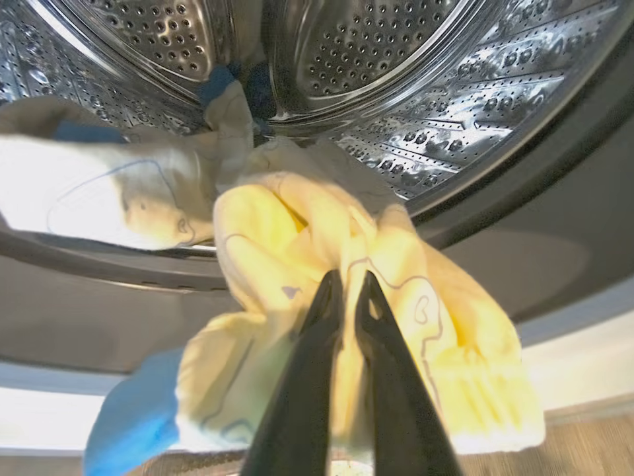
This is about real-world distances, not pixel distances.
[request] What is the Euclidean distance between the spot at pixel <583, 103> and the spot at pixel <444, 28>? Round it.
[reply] The distance from the spot at pixel <583, 103> to the spot at pixel <444, 28> is 27 centimeters.
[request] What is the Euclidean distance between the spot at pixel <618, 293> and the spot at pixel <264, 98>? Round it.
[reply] The distance from the spot at pixel <618, 293> to the spot at pixel <264, 98> is 41 centimeters.
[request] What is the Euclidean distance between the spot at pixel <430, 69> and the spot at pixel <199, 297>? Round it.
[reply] The distance from the spot at pixel <430, 69> to the spot at pixel <199, 297> is 35 centimeters.
